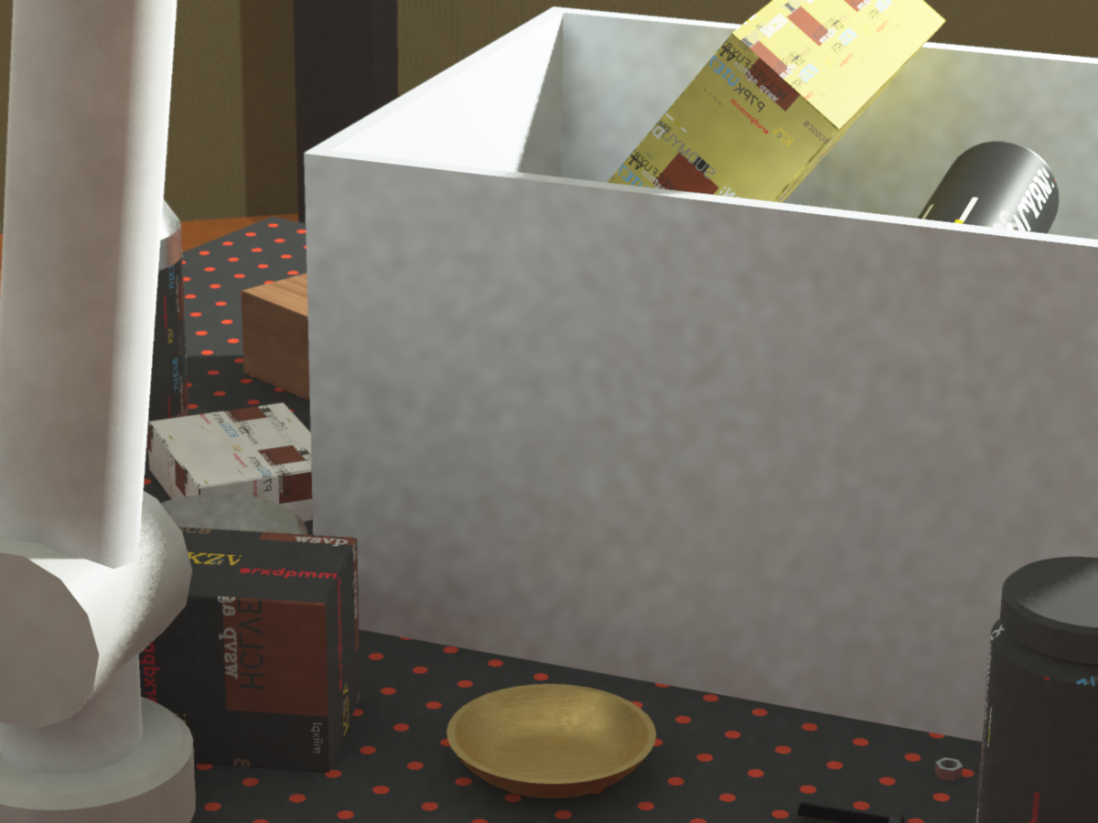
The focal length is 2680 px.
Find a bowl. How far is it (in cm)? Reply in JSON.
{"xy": [551, 739], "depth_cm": 110.5}
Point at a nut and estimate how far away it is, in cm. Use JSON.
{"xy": [948, 769], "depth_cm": 108.2}
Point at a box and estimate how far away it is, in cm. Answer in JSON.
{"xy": [235, 455], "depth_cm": 132.5}
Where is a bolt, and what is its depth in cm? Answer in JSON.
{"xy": [845, 815], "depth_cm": 104.5}
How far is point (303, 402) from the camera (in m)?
1.469
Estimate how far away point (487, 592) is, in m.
1.177
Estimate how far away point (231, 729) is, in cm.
108.2
